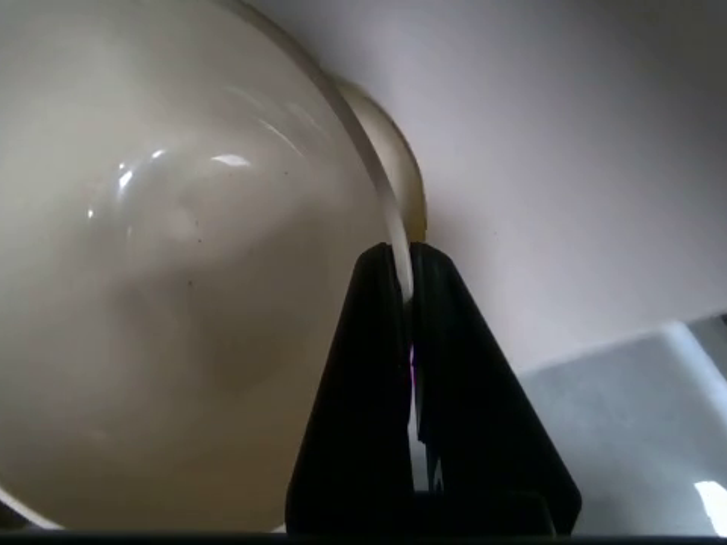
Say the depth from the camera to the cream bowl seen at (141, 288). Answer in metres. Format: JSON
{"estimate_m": 0.166}
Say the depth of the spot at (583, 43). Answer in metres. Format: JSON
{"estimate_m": 0.156}
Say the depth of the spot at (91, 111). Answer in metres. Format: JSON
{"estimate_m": 0.146}
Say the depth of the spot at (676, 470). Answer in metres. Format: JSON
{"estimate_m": 0.499}
